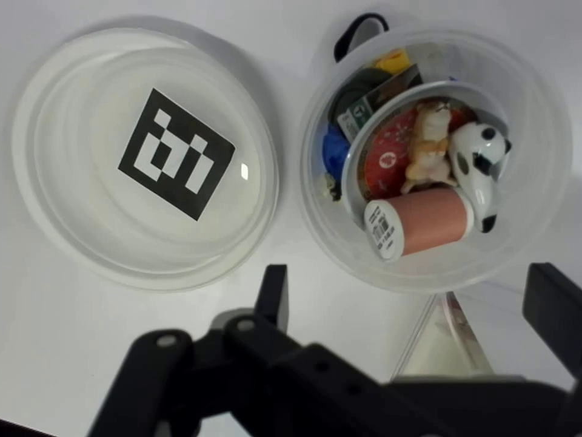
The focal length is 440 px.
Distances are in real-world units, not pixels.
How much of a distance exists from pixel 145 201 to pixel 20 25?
0.113 meters

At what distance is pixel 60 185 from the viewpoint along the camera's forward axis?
10.78 inches

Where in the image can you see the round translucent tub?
(544,219)

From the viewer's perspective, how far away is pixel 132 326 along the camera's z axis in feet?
1.030

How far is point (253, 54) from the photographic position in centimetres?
24.5

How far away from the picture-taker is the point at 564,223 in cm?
26.3

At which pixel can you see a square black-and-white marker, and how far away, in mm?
[176, 155], 257 mm

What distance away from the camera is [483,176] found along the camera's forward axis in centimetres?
19.3

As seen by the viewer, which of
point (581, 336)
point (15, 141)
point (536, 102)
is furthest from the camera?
point (15, 141)

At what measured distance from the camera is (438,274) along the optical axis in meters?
0.204

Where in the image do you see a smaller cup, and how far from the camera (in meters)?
[351,182], 0.207 meters

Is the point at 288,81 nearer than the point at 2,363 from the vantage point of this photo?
Yes

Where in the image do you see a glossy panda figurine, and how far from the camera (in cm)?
(484, 192), 19.6 cm

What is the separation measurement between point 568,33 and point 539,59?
0.018 metres

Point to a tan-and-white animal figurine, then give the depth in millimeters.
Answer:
(428, 145), 199 millimeters

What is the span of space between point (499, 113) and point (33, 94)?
0.239m

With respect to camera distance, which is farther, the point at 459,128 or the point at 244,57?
the point at 244,57

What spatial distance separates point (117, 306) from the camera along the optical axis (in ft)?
1.014

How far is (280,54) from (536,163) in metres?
0.142

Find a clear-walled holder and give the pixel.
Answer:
(439, 352)

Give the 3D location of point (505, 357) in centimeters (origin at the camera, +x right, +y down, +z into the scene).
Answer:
(14.9, 9.6, 29.8)

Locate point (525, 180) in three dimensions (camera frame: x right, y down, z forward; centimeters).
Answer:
(10.5, -1.7, 19.2)

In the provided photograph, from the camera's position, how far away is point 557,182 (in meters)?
0.182
